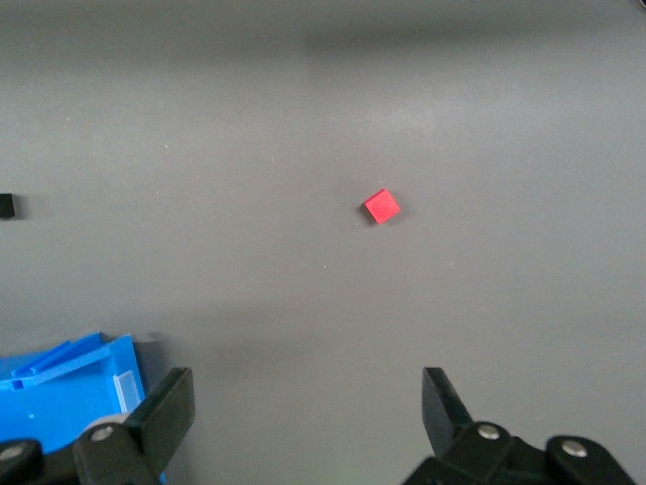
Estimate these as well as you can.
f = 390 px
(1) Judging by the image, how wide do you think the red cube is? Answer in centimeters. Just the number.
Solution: 3.6
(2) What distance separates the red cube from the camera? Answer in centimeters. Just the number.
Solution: 54.4
